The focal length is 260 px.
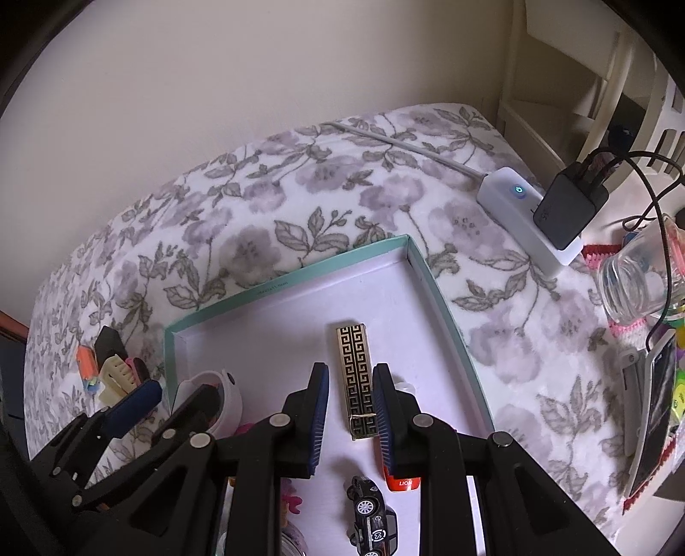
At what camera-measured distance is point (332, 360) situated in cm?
19.5

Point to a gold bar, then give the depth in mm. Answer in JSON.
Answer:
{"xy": [355, 351], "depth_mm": 180}

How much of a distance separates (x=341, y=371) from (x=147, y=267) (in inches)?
11.19

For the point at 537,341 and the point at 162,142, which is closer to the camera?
the point at 537,341

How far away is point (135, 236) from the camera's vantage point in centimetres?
30.5

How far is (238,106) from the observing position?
0.281 m

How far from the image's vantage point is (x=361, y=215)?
0.243 m

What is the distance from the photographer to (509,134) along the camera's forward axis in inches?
12.92

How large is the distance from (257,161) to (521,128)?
40.9 cm

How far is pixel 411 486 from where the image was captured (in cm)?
13.5

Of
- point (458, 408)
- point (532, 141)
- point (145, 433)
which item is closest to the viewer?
point (458, 408)

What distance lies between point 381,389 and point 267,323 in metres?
0.142

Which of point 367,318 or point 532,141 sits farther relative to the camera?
point 532,141

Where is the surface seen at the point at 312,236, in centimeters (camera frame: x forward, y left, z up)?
(24.3, 3.3, 6.1)

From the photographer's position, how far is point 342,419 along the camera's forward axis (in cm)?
17.8

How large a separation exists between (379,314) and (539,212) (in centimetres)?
16.4

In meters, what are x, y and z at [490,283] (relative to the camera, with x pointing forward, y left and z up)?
(0.200, -0.121, 0.015)

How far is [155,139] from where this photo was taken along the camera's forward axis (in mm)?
274
